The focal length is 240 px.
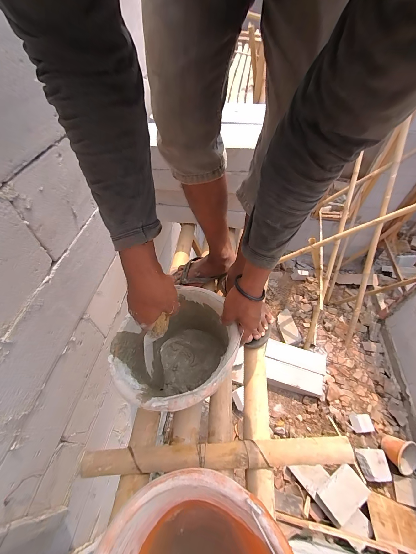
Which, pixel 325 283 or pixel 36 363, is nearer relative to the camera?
pixel 36 363

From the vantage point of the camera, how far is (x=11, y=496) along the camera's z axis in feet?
1.814

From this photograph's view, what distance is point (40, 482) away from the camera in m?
0.648

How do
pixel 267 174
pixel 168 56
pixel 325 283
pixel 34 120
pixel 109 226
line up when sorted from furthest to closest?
pixel 325 283 → pixel 34 120 → pixel 168 56 → pixel 267 174 → pixel 109 226

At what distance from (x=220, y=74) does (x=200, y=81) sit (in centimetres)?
4.0

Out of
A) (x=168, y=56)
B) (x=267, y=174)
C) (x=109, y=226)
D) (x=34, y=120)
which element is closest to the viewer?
(x=109, y=226)

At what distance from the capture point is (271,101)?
360 mm

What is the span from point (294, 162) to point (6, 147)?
1.568 ft

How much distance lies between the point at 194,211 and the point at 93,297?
439 millimetres

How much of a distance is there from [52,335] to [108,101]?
57.1 cm

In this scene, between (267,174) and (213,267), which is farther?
(213,267)

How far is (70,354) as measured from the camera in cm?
68.6

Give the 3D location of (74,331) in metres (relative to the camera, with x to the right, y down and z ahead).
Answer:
(-0.392, 0.161, 0.689)

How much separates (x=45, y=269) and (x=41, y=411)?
372 millimetres

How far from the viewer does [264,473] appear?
1.502ft

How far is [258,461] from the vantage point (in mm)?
460

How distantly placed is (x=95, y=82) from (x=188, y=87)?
23.4 centimetres

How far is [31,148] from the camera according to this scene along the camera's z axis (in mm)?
459

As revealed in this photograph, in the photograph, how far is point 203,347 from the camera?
0.577 metres

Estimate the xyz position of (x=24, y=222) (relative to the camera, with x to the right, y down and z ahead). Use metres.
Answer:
(-0.364, -0.108, 0.466)

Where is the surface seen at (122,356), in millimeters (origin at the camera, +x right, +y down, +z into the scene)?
(-175, 164, 484)

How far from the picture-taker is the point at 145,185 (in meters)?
0.283

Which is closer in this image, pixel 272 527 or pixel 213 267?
pixel 272 527
